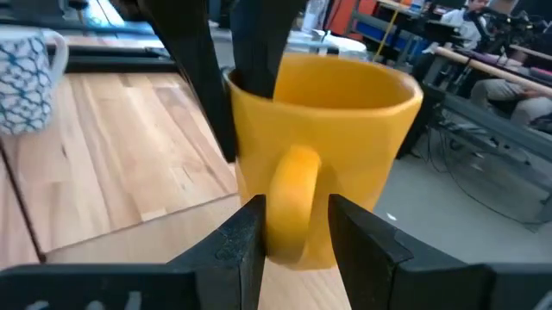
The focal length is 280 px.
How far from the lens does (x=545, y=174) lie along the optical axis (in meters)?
2.212

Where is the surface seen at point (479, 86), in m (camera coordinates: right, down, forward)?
(1.998, -0.676, 2.678)

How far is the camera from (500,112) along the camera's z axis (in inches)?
104.93

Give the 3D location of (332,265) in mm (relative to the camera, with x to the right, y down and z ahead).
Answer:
(29, 55, 139)

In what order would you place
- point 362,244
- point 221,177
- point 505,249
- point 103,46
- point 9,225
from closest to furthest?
point 362,244, point 9,225, point 221,177, point 103,46, point 505,249

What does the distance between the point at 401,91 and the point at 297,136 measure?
6.5cm

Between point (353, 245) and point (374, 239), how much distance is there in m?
0.014

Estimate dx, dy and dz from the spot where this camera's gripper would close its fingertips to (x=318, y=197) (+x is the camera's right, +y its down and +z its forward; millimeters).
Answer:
(7, -1, 5)

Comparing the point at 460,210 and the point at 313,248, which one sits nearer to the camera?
the point at 313,248

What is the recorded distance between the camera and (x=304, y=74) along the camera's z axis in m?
0.158

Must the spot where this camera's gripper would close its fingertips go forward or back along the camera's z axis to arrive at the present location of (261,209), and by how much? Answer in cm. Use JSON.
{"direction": "back", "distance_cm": 2.0}

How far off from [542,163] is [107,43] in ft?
10.620

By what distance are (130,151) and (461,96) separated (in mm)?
3148

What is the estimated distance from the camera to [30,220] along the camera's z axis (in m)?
0.231

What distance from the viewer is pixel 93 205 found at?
258 millimetres

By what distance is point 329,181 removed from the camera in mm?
111

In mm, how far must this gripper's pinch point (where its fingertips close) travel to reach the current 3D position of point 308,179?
16

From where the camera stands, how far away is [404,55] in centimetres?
307.3

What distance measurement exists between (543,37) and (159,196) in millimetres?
2827

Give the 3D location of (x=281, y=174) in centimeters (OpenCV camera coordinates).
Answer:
(0.2, 0.7, 9.8)

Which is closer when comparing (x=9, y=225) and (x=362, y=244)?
(x=362, y=244)

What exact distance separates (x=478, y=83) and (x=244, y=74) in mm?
3316

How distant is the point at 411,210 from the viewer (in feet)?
5.851

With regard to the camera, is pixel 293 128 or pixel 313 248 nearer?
pixel 293 128

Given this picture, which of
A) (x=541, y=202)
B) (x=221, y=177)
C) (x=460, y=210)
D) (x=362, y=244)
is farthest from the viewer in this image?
(x=541, y=202)

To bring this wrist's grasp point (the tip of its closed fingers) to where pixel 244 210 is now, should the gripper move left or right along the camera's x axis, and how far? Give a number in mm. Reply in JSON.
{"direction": "left", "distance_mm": 20}

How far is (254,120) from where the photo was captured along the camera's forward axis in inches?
4.20
